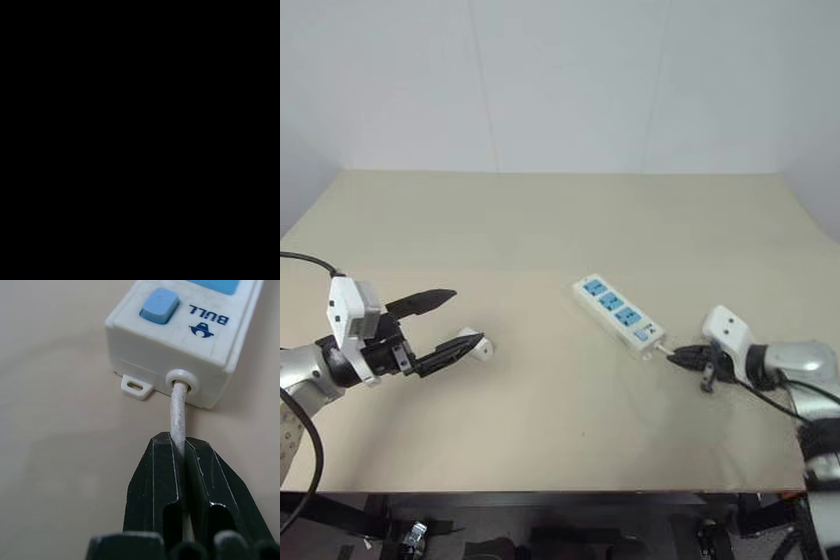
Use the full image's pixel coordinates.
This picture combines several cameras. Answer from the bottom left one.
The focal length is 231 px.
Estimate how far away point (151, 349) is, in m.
0.11
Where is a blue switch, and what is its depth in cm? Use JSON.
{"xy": [158, 305], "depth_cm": 10.7}
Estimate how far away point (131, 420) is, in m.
0.12
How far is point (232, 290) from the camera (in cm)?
12.6
